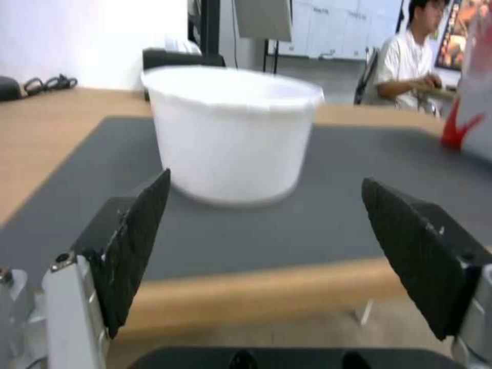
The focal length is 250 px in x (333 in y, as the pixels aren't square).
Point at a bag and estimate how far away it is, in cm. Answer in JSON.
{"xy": [467, 132], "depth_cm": 54.1}
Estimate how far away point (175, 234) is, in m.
0.252
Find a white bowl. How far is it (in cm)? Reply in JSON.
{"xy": [233, 127], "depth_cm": 25.2}
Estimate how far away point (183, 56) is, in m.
0.670
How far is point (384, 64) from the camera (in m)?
1.981
